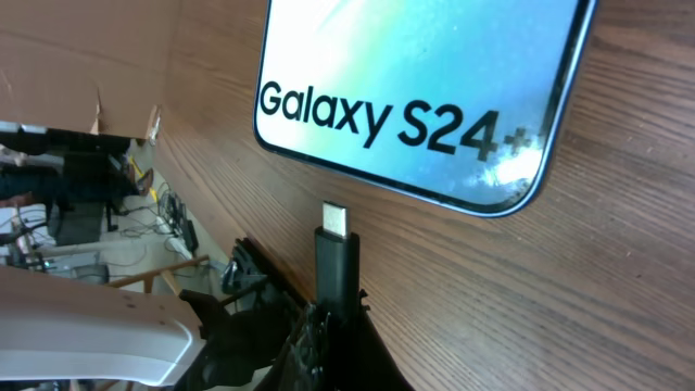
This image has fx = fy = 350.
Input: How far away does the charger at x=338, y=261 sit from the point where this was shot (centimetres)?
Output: 8.5
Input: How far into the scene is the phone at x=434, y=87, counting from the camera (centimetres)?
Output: 6.8
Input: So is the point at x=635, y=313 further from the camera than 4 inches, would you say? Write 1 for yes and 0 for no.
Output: 1
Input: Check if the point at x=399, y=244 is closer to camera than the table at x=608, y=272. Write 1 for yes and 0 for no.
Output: 0
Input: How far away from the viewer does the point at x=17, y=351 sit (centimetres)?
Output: 21.0
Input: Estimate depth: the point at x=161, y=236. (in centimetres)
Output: 258.4
